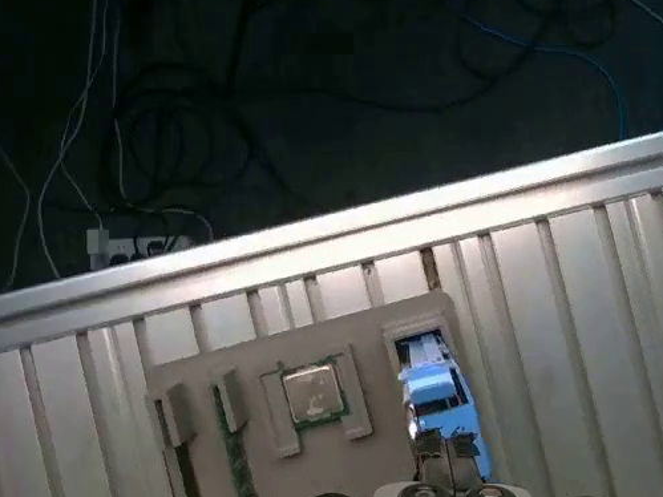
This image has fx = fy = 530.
Which is at a greater distance from the camera, the processor chip or the power strip? power strip
How much is the width of the processor chip? [centimeters] Digits only. 3.3
Between the processor chip at x=315, y=391 and the disk at x=429, y=386, what's the distance? [centimeters] Digits only. 15.9
dist the memory stick at x=237, y=460 to the power strip at x=138, y=243? [centimeters] Digits only. 99.6
How far is the disk from me, looking through this camera? [centimeters] Digits only. 18.7
